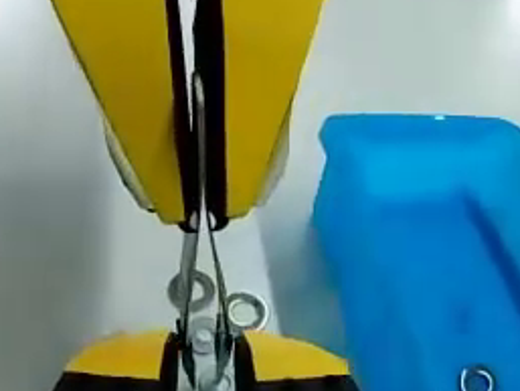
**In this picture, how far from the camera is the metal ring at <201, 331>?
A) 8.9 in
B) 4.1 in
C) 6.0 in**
C) 6.0 in

